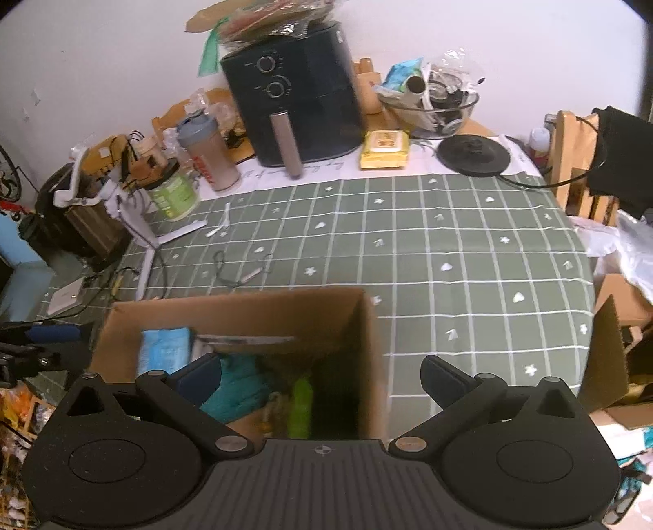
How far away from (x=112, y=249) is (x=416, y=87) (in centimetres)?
73.3

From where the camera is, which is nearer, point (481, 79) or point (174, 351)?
point (174, 351)

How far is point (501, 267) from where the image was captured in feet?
1.200

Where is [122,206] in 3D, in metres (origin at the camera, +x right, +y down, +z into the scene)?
(-0.363, -0.141, 0.459)

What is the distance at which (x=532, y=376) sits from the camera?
274mm

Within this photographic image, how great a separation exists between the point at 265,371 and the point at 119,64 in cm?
123.6

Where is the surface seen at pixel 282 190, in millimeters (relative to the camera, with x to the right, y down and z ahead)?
(-80, -187, 592)

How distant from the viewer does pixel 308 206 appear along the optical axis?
537mm

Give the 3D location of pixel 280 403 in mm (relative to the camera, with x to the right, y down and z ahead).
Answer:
(-40, 115, 279)

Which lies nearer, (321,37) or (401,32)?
(321,37)

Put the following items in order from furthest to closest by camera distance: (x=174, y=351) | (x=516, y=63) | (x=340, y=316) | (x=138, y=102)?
(x=138, y=102), (x=516, y=63), (x=174, y=351), (x=340, y=316)

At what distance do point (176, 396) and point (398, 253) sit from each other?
1.268 ft

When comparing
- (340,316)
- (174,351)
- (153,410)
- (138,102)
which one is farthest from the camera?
(138,102)

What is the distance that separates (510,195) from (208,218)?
58.3 centimetres

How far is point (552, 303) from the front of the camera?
1.028 ft

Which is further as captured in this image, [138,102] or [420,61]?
[138,102]

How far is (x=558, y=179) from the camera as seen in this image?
0.418 meters

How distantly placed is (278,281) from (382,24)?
73.1cm

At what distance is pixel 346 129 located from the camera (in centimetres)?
56.7

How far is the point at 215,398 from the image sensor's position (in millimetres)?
260

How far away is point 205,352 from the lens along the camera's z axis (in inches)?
10.53

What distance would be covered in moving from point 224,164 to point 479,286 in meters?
0.537

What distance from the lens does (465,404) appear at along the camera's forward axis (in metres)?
0.070
